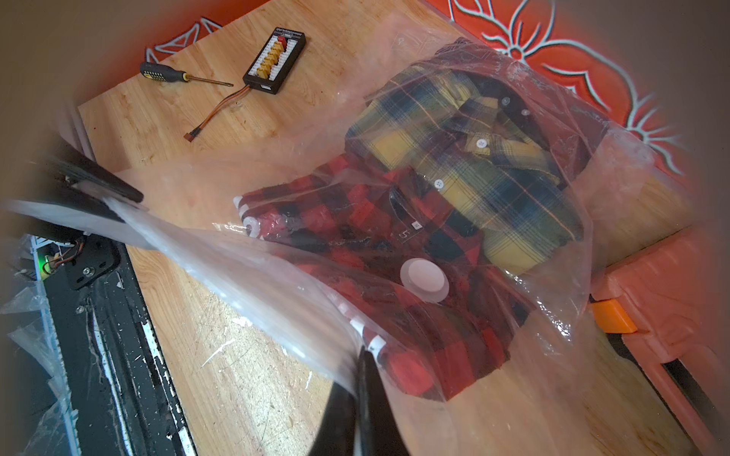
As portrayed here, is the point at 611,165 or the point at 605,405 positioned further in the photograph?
the point at 611,165

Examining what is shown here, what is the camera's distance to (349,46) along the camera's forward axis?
0.53 m

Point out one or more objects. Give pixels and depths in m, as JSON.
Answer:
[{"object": "black connector board", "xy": [274, 60], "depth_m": 0.503}, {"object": "black-handled screwdriver", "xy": [170, 74], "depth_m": 0.515}]

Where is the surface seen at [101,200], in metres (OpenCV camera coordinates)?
(-0.149, -0.012, 0.148)

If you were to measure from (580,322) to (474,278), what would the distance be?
150 mm

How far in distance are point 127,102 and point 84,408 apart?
1.656 feet

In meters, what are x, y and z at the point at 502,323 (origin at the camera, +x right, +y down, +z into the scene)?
(0.165, 0.108, 0.293)

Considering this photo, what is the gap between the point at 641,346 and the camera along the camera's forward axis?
0.27 m

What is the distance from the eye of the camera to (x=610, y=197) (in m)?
0.36

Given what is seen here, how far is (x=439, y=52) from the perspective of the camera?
477 mm

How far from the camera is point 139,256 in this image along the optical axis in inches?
15.63

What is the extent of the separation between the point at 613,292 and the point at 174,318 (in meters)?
0.55

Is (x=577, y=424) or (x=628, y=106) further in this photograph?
(x=628, y=106)

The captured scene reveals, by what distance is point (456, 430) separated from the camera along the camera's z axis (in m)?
0.29

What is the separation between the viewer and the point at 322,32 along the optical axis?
55.1 centimetres

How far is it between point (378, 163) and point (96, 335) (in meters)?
0.46

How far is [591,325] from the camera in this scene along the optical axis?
31.9 cm
